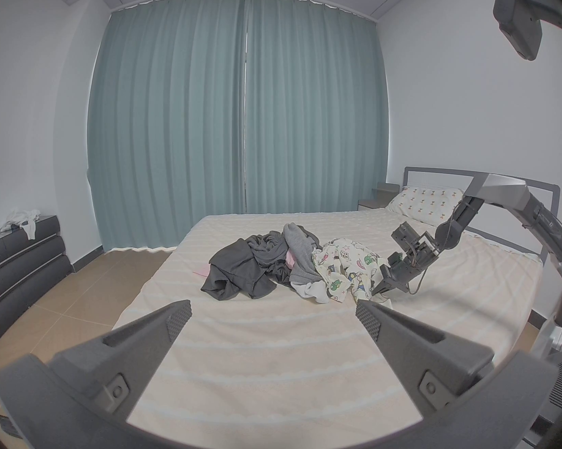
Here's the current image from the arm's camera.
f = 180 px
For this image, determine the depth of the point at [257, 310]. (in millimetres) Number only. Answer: 436
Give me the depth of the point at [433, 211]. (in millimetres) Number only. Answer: 1125
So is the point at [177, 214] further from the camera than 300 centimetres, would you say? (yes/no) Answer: No.
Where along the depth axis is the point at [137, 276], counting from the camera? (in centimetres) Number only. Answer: 116.6
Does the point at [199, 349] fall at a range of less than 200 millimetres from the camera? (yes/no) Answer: No.
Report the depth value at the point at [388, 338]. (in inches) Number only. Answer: 2.7
